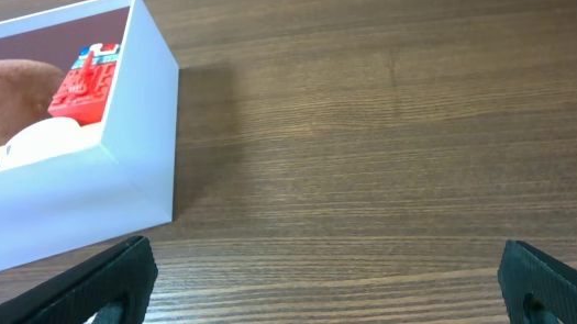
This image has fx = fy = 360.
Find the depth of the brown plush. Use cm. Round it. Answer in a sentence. The camera depth at the brown plush is 26 centimeters.
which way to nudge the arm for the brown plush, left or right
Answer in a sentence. Horizontally, the brown plush is offset from the gripper to the left.
